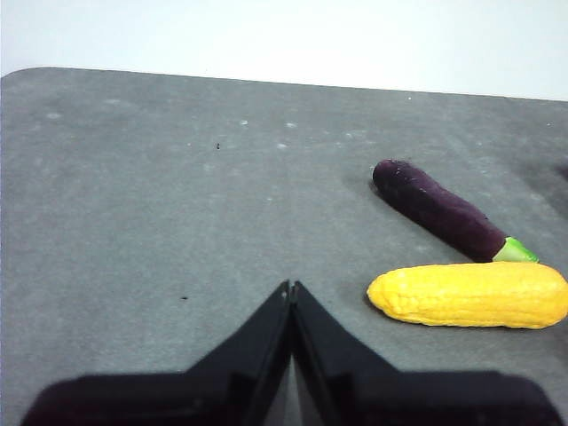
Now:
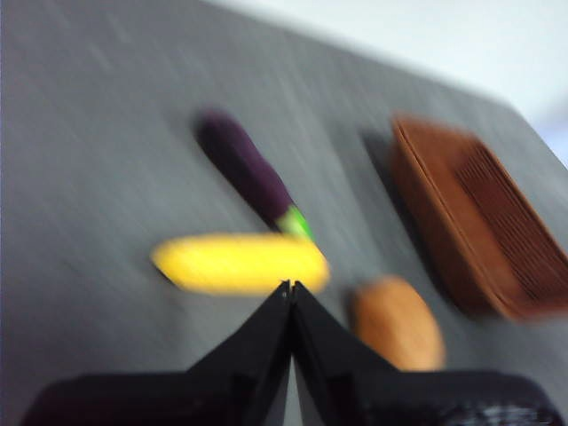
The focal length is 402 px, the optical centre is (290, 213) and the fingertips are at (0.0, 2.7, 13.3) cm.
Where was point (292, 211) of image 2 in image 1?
[508, 240]
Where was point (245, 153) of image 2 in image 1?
[428, 188]
